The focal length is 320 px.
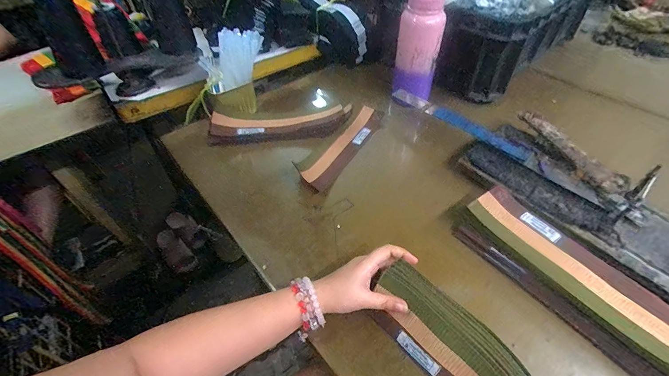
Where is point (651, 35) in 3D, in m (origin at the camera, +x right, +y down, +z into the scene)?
(1.019, -0.491, 1.022)

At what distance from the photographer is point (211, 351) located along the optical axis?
13.64 inches

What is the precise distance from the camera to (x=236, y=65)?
2.347 feet

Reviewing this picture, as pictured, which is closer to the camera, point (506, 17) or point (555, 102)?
point (506, 17)

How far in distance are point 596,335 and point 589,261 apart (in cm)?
9.2

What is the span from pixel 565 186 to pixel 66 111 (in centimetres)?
107.6

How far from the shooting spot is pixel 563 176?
0.517m

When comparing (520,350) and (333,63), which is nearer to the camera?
(520,350)

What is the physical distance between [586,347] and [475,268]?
0.151 metres

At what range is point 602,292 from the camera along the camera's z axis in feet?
1.316

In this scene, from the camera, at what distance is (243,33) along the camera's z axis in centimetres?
68.5

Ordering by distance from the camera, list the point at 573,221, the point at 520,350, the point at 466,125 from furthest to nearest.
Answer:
the point at 466,125 → the point at 573,221 → the point at 520,350

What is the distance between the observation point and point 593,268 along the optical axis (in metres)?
0.419

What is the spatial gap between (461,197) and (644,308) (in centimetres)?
27.0

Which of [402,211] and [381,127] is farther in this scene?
[381,127]

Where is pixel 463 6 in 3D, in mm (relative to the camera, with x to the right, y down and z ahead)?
(281, -396, 696)

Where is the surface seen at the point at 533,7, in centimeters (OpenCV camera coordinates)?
(43.8, -39.6, 70.0)

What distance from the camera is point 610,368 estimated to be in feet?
1.243

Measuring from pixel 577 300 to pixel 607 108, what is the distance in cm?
57.0

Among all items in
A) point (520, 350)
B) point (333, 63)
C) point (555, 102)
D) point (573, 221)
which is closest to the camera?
point (520, 350)

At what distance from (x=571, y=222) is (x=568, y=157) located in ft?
0.401

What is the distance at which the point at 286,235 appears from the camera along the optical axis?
53.0 centimetres

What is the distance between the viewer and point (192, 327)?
350mm
